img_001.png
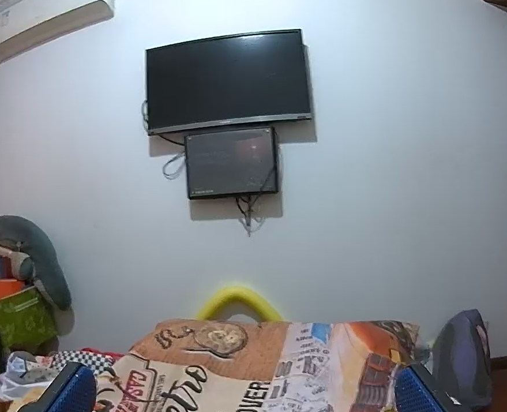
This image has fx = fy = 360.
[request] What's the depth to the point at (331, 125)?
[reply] 1.55 m
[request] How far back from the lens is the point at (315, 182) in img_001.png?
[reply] 1.55 m
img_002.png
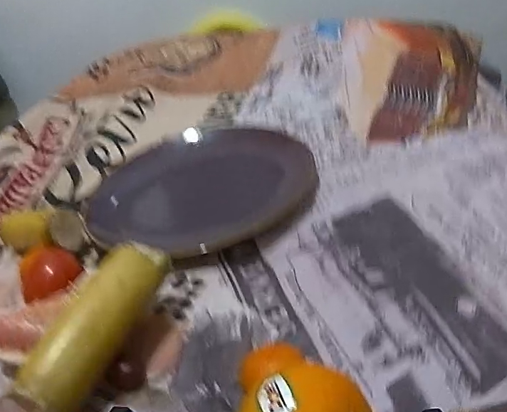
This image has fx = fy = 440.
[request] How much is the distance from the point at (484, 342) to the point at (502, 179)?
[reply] 0.18 m
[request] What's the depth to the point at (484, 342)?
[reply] 0.21 m
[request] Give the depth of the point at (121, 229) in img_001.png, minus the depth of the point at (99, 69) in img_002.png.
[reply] 0.96 m
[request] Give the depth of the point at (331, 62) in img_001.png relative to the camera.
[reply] 1.54 m
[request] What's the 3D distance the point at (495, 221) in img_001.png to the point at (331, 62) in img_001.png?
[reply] 1.09 m
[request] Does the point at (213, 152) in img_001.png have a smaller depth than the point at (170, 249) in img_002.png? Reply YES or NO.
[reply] NO
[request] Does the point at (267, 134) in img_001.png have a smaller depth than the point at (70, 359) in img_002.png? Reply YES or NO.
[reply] NO
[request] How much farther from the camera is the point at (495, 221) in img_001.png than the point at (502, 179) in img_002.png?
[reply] 1.14 m
